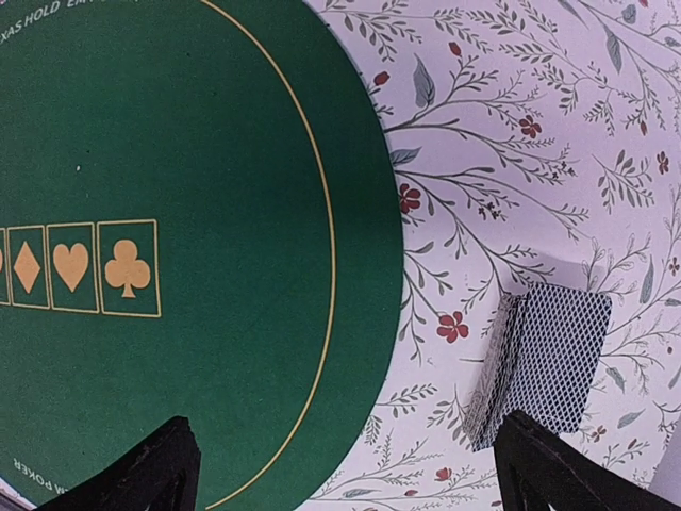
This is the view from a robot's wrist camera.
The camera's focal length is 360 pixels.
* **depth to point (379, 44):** 0.181 m
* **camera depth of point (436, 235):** 0.190 m
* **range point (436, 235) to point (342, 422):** 0.118 m
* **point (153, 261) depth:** 0.184 m
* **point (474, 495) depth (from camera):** 0.203 m
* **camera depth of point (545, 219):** 0.191 m
